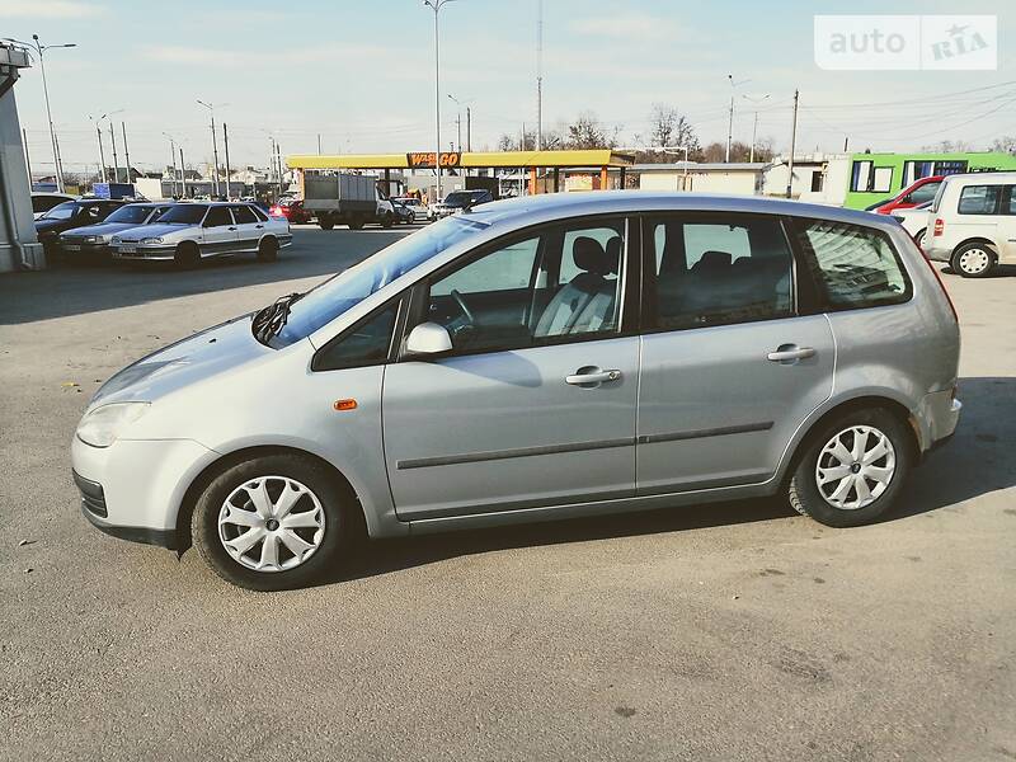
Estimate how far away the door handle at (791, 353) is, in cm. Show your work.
Opposite edges: (767, 360), (813, 348)
Physical span ≈ 20.5 cm
Span in pixels = √((813 − 767)² + (360 − 348)²) = 48 px
Focal length ≈ 790 px
Distance = focal length × physical span ÷ span in pixels = 790 × 20.5 ÷ 48 = 337.4 cm
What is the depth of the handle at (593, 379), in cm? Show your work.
Opposite edges: (565, 381), (621, 374)
Physical span ≈ 23.1 cm
Span in pixels = √((621 − 565)² + (381 − 374)²) = 56 px
Distance = focal length × physical span ÷ span in pixels = 790 × 23.1 ÷ 56 = 325.9 cm
